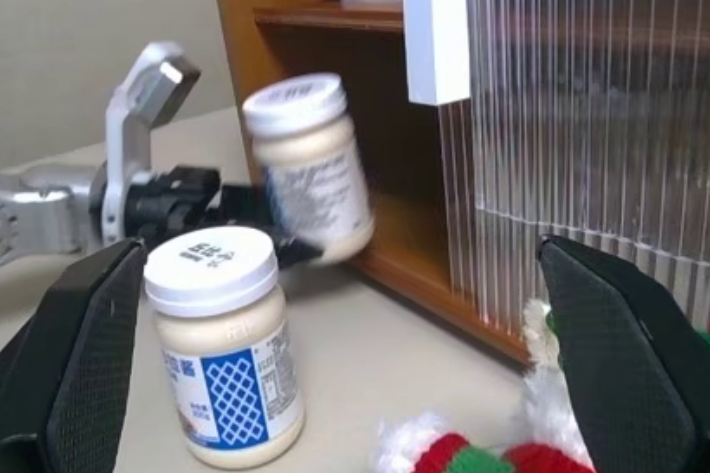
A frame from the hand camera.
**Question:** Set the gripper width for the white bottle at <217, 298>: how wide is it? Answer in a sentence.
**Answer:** I'd estimate 53 millimetres.

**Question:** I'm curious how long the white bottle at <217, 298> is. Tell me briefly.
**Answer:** About 105 millimetres.

